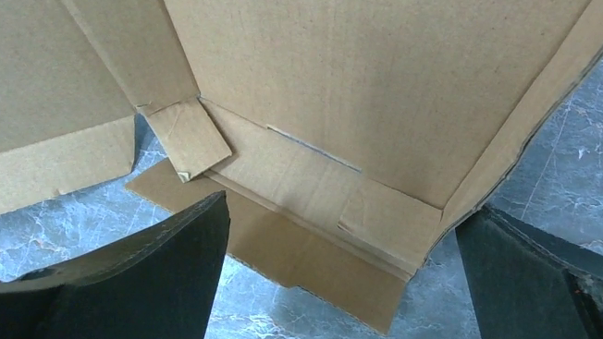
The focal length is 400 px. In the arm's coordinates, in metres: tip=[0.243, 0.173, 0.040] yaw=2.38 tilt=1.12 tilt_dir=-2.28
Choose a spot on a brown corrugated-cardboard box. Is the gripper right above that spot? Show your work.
Brown corrugated-cardboard box: pixel (345, 67)
Spot straight below the gripper: (345, 204)
Error right in the image ≈ 0.006 m
Error up in the image ≈ 0.036 m
Image right, in the arm's axes = (cos(yaw), sin(yaw)) = (cos(2.38), sin(2.38)) = (-0.724, 0.690)
Image up, in the arm's axes = (-sin(yaw), cos(yaw)) = (-0.690, -0.724)
Move = error right * image right + error up * image up = 0.006 * (-0.724, 0.690) + 0.036 * (-0.690, -0.724) = (-0.029, -0.022) m
New position = tip + move = (0.243, 0.173) + (-0.029, -0.022) = (0.214, 0.151) m
Length of the move = sqrt((-0.029)^2 + (-0.022)^2) = 0.036 m
Lined up (within 0.02 m)? 0.036 >= 0.02, so no
